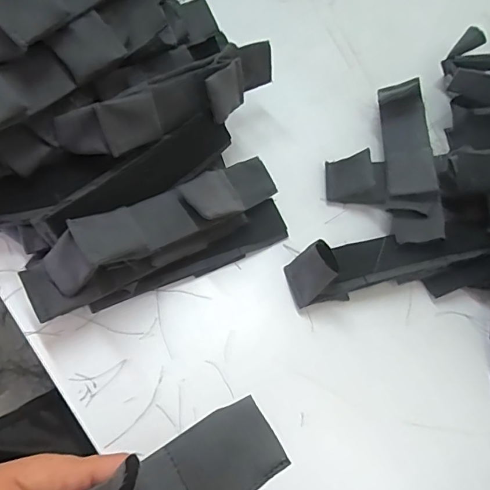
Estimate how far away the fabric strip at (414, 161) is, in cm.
47.2
